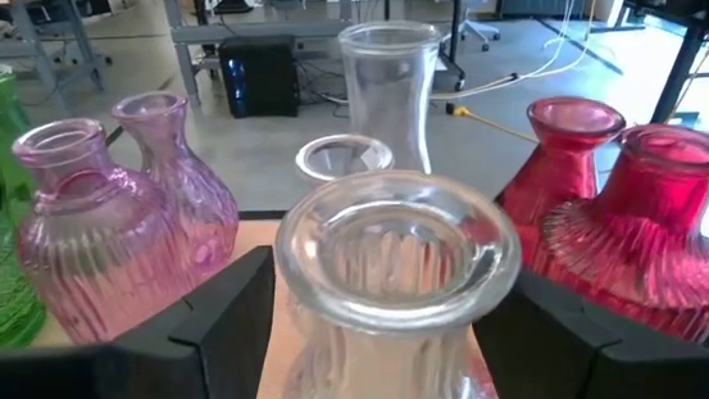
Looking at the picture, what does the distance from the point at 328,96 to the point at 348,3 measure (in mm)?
658

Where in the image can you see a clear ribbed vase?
[396,262]

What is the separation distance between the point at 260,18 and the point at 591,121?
11.060 feet

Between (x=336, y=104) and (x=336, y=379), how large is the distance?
3.043 meters

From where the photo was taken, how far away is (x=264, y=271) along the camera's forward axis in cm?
9.2

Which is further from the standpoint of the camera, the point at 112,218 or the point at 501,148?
the point at 501,148

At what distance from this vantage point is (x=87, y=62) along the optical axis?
3.196m

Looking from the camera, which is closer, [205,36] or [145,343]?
[145,343]

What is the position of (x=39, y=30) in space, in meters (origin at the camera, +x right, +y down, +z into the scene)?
(-2.283, -1.224, 2.882)

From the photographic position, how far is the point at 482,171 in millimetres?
2252

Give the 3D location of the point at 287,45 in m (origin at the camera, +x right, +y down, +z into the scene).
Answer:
(-0.436, -1.001, 2.684)

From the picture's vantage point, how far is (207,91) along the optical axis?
328.4 cm

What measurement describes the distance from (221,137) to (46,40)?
5.605 ft

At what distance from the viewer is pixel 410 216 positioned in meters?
0.102

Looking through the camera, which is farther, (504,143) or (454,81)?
(454,81)

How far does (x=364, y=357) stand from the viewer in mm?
89

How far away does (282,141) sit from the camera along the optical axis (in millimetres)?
2594

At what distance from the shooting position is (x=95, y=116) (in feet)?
9.426
